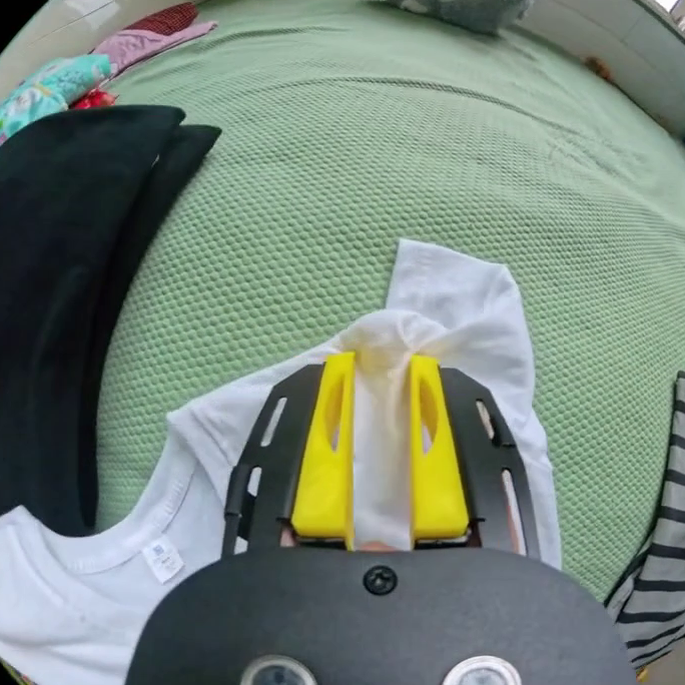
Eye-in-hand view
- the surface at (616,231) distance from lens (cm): 20.2
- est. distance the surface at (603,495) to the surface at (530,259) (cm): 21.3
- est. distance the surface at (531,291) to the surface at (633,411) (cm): 15.2
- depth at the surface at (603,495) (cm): 13.9
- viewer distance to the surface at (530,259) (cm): 19.5
